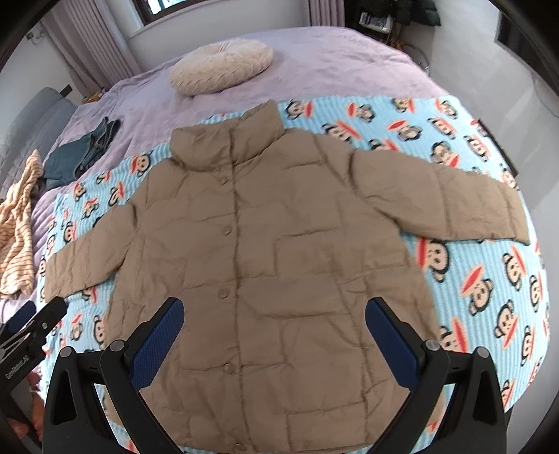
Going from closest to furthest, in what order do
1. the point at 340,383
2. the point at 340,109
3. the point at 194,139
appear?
1. the point at 340,383
2. the point at 194,139
3. the point at 340,109

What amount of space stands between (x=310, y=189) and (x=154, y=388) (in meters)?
0.401

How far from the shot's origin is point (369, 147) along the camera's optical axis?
371 mm

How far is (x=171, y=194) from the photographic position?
379 mm

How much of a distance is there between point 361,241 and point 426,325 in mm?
154

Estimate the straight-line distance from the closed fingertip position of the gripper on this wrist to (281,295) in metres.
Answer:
0.147

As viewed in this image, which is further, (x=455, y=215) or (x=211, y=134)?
(x=211, y=134)

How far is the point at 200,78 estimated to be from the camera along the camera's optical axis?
49.2 centimetres

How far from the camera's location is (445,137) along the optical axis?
33.8 centimetres

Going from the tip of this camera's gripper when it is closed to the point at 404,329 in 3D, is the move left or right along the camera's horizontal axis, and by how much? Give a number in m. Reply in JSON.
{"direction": "right", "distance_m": 0.054}

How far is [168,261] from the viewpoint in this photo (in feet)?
1.082

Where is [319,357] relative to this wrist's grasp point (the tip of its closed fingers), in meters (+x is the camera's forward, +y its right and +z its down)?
(0.097, 0.054, 0.106)

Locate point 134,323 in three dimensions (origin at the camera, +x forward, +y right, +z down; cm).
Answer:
(28.6, -23.5, 14.4)

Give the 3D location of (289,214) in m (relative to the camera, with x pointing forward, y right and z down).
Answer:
(0.324, 0.023, -0.037)

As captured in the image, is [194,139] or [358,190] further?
[194,139]

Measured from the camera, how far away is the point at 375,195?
30.3cm

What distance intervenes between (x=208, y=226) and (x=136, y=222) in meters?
0.179

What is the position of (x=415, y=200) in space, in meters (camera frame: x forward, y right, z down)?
(0.290, 0.230, -0.061)

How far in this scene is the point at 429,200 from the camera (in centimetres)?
28.8

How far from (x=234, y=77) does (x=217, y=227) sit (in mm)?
508

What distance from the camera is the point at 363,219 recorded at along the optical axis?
29.3 centimetres

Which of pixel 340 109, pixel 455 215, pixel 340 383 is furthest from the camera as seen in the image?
pixel 340 109

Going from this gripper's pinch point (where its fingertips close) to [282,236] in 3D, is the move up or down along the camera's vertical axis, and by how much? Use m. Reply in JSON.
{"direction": "up", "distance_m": 0.040}

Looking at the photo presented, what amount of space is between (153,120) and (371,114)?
66.5cm

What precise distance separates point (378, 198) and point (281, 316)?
0.224 metres

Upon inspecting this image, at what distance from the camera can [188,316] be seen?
27.6 centimetres
